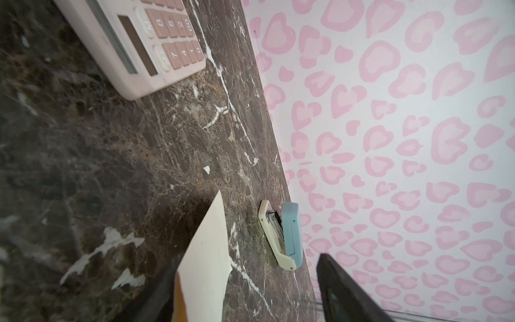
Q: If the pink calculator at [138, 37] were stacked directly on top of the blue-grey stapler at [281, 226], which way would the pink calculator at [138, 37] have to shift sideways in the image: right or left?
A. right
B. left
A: A
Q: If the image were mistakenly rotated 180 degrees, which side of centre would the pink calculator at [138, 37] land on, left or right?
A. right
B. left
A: A
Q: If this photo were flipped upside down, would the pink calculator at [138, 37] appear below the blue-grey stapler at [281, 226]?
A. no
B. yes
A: B
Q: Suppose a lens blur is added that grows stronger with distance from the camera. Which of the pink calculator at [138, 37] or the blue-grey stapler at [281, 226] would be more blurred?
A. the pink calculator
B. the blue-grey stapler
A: B
